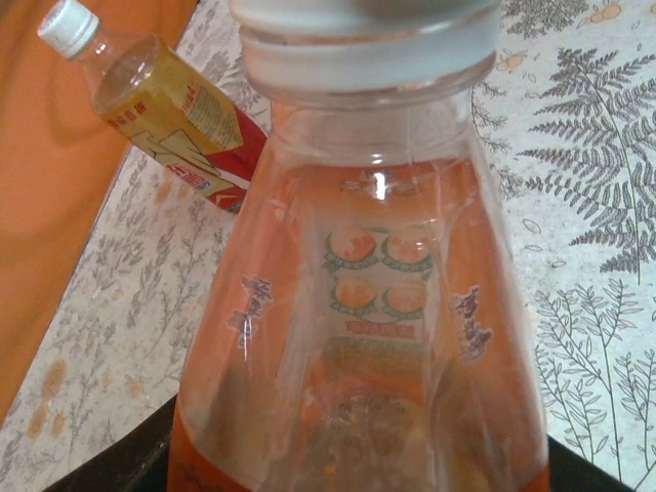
hey which is further back, the surface at <386, 318> or the surface at <479, 32>
Format: JSON
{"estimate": "surface at <479, 32>"}
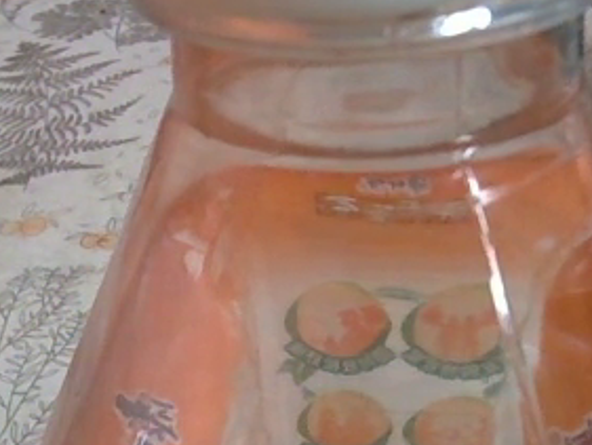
hey which is further back, the surface at <470, 207> or the surface at <34, 443>
Format: JSON
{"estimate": "surface at <470, 207>"}
